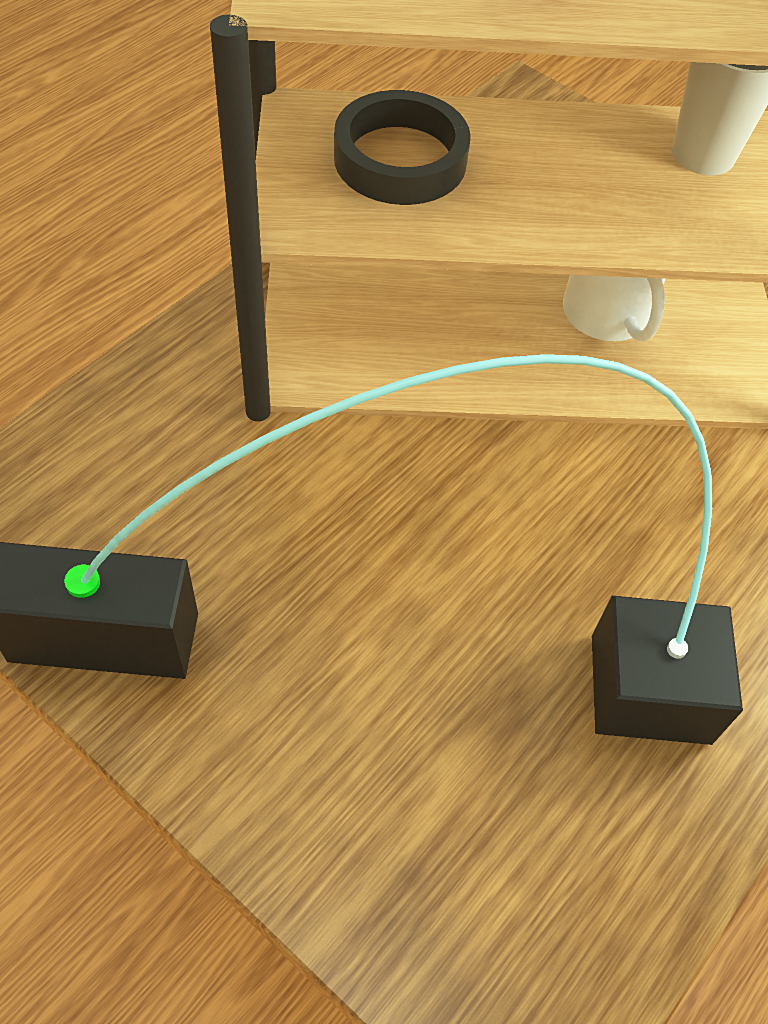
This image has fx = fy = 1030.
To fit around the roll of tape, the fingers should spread 95 mm.
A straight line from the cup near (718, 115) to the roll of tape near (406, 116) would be 224 mm long.
